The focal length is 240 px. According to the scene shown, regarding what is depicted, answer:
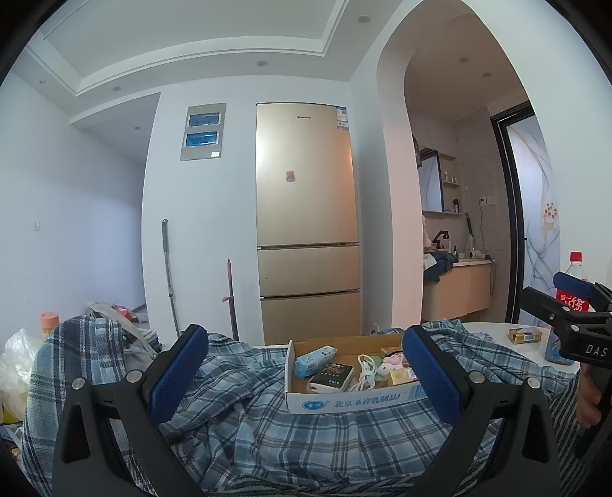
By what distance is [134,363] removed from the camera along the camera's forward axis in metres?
0.300

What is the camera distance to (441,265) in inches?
53.24

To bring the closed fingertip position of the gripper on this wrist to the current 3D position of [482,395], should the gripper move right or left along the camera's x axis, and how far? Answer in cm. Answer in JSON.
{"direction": "right", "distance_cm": 6.0}

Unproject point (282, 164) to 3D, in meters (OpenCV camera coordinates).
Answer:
(-0.117, -0.479, 1.130)

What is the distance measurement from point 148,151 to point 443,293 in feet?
8.069

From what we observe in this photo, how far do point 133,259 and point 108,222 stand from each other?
29.33 inches

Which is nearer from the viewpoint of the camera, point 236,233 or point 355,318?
point 355,318

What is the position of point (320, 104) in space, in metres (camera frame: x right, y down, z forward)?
(0.085, -0.881, 1.145)

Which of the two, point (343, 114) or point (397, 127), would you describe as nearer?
point (343, 114)

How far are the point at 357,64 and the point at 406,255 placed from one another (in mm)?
1603

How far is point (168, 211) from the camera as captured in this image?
1.501m

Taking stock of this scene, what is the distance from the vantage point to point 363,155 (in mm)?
1638

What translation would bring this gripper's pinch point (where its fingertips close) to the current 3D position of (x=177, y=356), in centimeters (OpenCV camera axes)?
(-5.2, 0.5, -5.1)

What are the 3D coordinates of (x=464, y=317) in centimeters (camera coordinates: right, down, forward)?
(148.9, 56.2, 179.1)

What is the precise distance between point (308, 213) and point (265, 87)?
1.330 m

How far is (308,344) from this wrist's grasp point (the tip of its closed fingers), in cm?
34.5

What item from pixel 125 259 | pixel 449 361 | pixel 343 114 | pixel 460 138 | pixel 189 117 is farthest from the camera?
pixel 125 259

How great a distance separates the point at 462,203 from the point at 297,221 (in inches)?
70.88

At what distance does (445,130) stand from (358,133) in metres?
1.093

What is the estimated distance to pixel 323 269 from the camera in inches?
46.76

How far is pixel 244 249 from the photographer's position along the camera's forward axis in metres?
1.616

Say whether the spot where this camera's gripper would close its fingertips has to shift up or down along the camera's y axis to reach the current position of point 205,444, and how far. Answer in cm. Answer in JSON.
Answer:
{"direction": "down", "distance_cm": 17.1}

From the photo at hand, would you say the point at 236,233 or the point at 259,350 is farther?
the point at 236,233

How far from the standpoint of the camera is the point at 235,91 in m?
1.533

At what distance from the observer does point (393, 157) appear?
4.321 ft

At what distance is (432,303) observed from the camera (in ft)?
4.708

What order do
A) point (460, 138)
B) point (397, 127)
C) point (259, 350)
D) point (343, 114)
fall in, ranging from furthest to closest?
point (460, 138) → point (397, 127) → point (343, 114) → point (259, 350)
